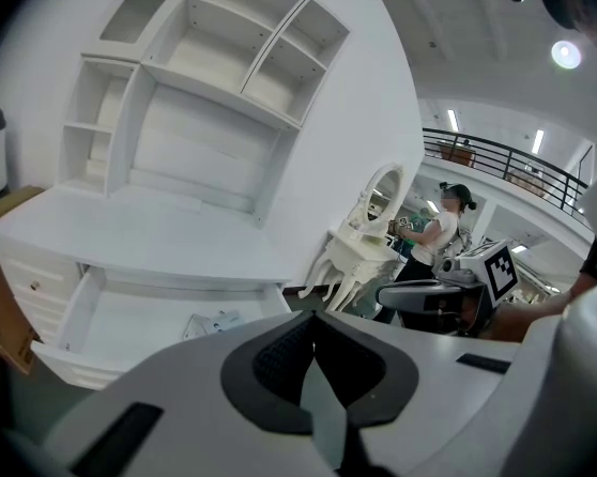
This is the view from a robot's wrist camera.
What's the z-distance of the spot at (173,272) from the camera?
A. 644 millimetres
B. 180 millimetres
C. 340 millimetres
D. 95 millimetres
C
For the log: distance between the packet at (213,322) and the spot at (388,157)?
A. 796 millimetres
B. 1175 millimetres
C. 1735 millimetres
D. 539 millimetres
C
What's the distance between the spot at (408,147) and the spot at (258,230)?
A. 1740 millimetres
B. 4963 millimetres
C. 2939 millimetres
A
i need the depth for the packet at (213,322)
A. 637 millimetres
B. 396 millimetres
B
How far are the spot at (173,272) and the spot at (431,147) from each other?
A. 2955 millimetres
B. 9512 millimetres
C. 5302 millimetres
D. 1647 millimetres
C
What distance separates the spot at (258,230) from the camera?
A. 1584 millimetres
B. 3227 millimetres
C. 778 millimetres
C
